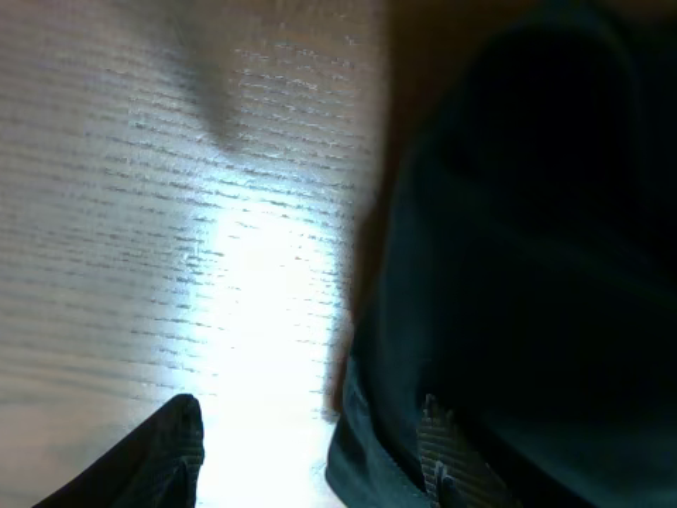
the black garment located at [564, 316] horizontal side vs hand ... right
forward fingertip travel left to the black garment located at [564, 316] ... 3.1 centimetres
